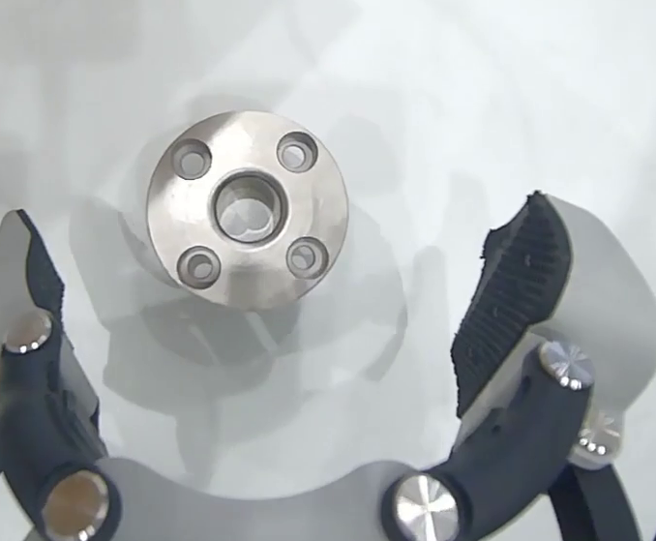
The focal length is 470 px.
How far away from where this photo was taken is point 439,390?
0.158 m

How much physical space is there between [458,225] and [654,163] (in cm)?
8.2

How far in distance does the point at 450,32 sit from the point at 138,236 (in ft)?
0.422

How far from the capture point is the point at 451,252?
15.8cm

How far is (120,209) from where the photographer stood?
136 millimetres

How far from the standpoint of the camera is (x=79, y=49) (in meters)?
0.131

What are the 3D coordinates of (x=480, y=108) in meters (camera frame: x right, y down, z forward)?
(0.051, -0.055, 0.160)

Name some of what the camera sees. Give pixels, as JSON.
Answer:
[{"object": "round metal flange", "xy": [249, 207]}]

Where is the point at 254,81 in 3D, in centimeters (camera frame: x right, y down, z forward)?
(-2.5, -6.1, 14.3)

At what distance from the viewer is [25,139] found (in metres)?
0.129

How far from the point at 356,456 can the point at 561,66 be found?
0.152 metres

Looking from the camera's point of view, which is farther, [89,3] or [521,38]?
[521,38]

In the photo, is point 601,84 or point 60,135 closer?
point 60,135

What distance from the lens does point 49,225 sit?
132mm

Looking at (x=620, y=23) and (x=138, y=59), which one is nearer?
(x=138, y=59)

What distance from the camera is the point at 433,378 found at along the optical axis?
15.8 cm

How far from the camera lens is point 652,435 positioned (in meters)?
0.176

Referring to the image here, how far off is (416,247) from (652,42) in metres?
0.127
